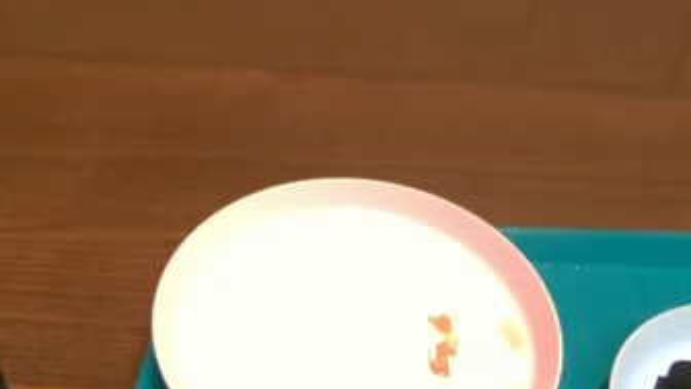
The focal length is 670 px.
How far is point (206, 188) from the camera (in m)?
0.443
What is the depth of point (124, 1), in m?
0.593
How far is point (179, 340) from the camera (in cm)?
29.6
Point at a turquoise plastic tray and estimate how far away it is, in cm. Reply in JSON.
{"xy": [620, 274], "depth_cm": 38.5}
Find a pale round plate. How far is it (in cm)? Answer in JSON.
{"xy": [344, 278], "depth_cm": 35.3}
